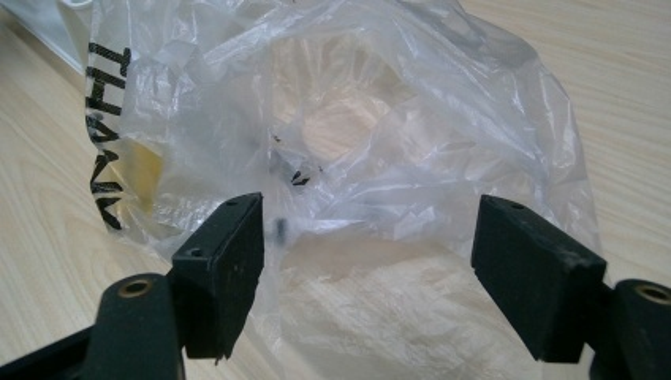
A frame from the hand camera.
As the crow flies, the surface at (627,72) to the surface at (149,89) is 32 cm.
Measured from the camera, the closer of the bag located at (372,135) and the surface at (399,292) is the surface at (399,292).
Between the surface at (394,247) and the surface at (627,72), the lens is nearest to the surface at (394,247).
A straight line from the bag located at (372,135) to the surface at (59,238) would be 21 cm long.
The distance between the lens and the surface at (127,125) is 18 cm.
